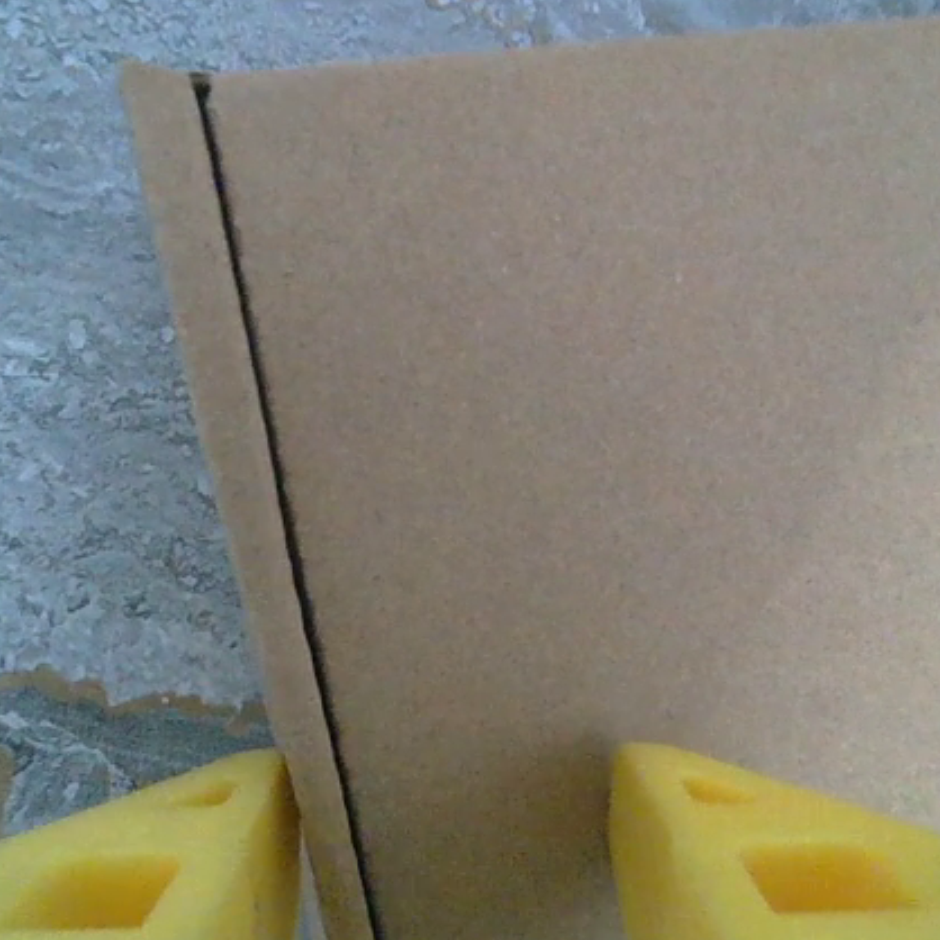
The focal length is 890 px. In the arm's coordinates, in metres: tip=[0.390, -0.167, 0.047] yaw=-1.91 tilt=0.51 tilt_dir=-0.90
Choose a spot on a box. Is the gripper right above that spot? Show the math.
Box: pixel (666, 387)
Spot straight below the gripper: (453, 798)
Offset right in the image ≈ 0.020 m
Offset up in the image ≈ 0.043 m
Image right, in the arm's axes = (cos(yaw), sin(yaw)) = (cos(-1.91), sin(-1.91)) = (-0.333, -0.943)
Image up, in the arm's axes = (-sin(yaw), cos(yaw)) = (0.943, -0.333)
Move = offset right * image right + offset up * image up = 0.020 * (-0.333, -0.943) + 0.043 * (0.943, -0.333) = (0.034, -0.033) m
Target = tip + move = (0.390, -0.167) + (0.034, -0.033) = (0.424, -0.200) m
Length of the move = sqrt(0.034^2 + (-0.033)^2) = 0.047 m
Lined up (within 0.02 m)? 0.047 >= 0.02, so no
